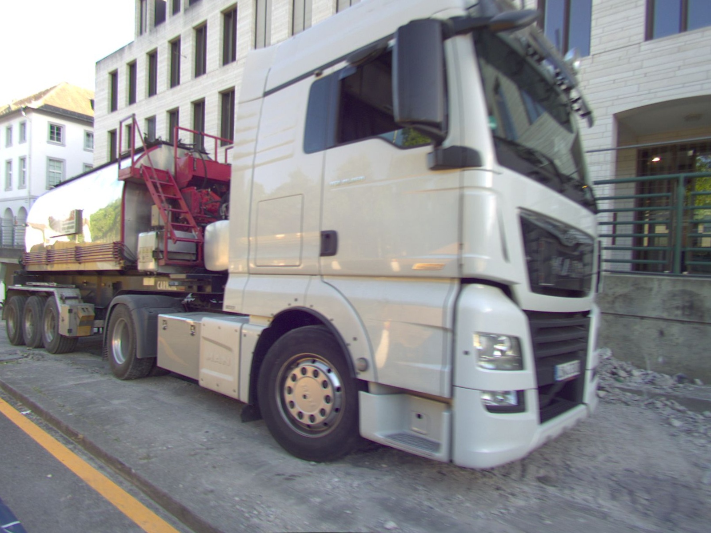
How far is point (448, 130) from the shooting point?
8.43 ft

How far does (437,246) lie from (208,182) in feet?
16.7

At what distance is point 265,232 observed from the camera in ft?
12.1

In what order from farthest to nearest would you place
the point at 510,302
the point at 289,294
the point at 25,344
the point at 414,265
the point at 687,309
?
the point at 25,344 → the point at 687,309 → the point at 289,294 → the point at 414,265 → the point at 510,302

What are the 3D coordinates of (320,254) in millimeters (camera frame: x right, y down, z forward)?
(-261, -83, 3240)

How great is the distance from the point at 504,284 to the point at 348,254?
1.02m

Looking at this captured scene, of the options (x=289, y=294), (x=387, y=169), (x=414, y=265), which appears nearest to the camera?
(x=414, y=265)

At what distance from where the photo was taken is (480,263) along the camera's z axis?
2.46m

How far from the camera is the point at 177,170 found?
641 cm

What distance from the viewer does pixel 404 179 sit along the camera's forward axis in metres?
2.78

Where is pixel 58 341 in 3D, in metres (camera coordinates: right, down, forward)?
(-5.08, 1.25, 7.27)

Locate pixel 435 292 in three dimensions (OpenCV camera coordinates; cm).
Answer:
(47, 15, 264)

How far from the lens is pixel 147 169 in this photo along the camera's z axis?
6.03 metres

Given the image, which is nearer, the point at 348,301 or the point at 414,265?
the point at 414,265

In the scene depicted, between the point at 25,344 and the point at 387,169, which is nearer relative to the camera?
the point at 387,169

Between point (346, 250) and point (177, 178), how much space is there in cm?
419

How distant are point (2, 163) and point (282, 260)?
159ft

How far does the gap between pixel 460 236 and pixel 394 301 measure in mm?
557

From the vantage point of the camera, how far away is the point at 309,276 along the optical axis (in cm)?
332

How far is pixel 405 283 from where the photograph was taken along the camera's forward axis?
2.79 metres

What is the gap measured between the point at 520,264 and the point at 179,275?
14.9ft

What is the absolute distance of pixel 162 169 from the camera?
6.22m
